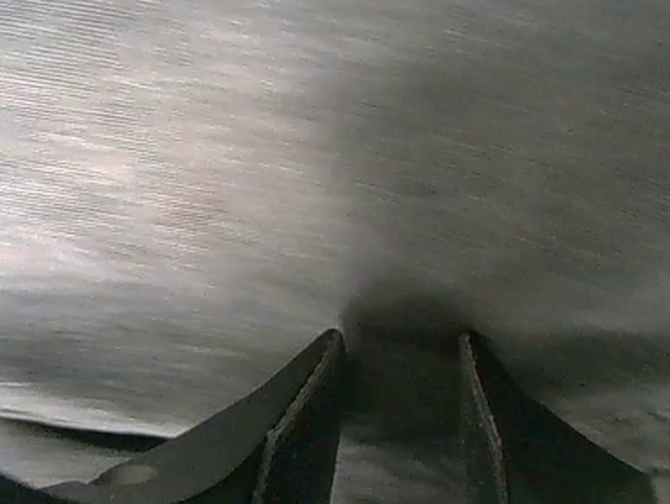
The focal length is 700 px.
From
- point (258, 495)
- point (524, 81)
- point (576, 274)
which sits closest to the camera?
point (258, 495)

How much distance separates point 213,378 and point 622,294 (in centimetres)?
9.7

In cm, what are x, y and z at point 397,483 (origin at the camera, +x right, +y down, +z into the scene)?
(1.7, 6.1, 18.2)

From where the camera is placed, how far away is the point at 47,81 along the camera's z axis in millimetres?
123

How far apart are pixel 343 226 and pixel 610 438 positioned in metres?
0.080

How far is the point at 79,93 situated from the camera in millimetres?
123

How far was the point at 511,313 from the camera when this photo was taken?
0.437 ft

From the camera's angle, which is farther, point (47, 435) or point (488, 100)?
point (47, 435)

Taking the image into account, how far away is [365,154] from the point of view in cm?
11.7

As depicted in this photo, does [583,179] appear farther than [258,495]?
Yes

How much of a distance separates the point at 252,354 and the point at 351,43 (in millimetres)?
80

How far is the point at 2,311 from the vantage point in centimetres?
17.1

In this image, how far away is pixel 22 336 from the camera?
0.176m

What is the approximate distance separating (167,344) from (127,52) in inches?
2.86

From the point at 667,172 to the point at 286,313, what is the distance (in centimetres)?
8.0

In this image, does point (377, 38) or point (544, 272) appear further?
point (544, 272)

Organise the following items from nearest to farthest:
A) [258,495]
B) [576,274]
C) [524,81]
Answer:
[258,495], [524,81], [576,274]

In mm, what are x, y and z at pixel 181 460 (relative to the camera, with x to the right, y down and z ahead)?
(-18, 24, 84)

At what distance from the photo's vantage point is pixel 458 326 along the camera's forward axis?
0.455ft

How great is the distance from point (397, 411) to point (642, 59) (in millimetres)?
98

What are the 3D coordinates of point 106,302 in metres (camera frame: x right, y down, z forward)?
(-0.049, 0.011, 0.159)

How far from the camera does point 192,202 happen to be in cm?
13.3

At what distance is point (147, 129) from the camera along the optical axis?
0.125 m
